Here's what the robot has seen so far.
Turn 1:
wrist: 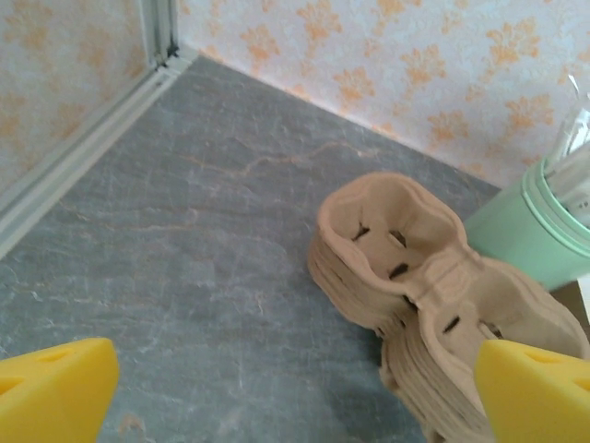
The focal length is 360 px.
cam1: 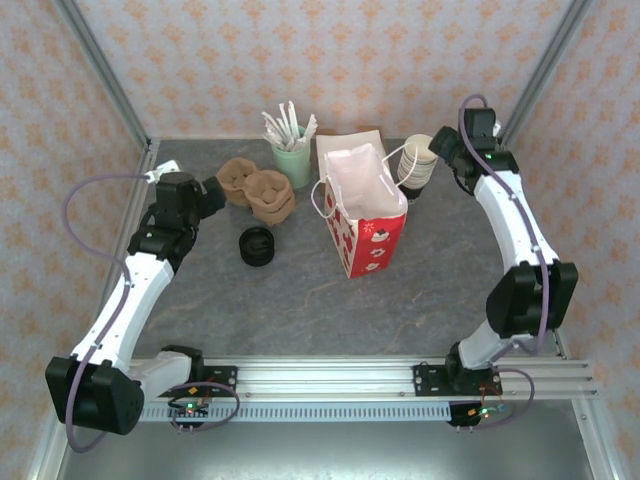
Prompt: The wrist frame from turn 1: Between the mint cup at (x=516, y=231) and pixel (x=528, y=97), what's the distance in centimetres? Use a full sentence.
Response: The vector from the mint cup at (x=516, y=231) to pixel (x=528, y=97) has a length of 21.7cm.

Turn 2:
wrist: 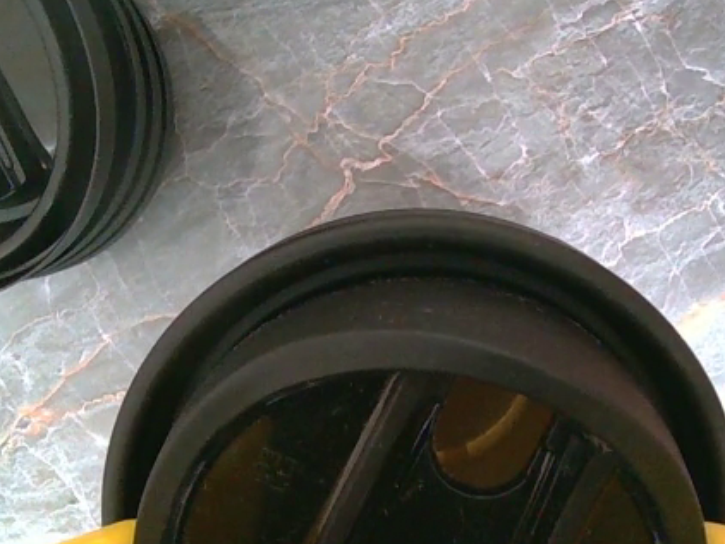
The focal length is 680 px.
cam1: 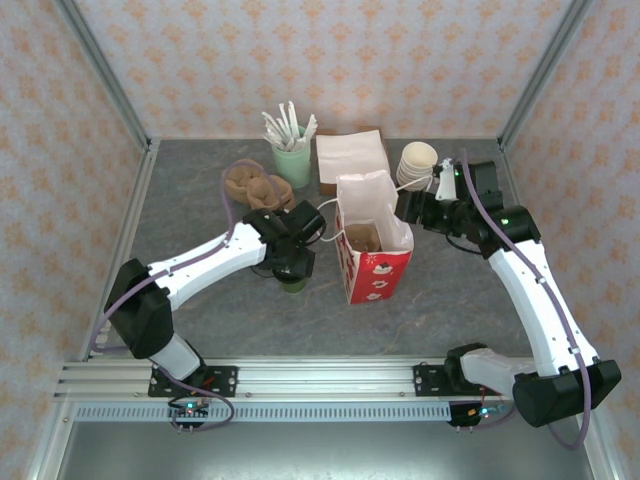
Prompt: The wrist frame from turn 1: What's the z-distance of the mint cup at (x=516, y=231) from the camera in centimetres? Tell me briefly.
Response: The depth at the mint cup at (x=516, y=231) is 31.5cm.

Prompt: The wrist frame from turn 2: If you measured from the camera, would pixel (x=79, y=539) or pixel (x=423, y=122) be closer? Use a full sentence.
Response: Comparing pixel (x=79, y=539) with pixel (x=423, y=122), the nearer to the camera is pixel (x=79, y=539).

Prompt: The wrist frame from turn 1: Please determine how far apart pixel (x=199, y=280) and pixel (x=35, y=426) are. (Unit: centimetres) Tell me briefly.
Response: The estimated distance from pixel (x=35, y=426) to pixel (x=199, y=280) is 28.3cm.

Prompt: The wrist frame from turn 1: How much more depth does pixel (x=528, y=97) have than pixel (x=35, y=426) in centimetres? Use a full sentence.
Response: The camera's distance to pixel (x=528, y=97) is greater than its distance to pixel (x=35, y=426) by 36.7cm.

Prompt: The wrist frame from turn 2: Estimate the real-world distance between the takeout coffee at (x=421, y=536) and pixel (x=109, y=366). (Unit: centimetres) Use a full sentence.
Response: The actual distance between the takeout coffee at (x=421, y=536) and pixel (x=109, y=366) is close to 15.1cm.

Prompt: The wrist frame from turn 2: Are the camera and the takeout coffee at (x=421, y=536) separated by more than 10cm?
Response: nope

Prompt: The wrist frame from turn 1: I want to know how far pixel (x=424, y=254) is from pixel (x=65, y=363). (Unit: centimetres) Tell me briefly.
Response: The real-world distance between pixel (x=424, y=254) and pixel (x=65, y=363) is approximately 28.5cm.

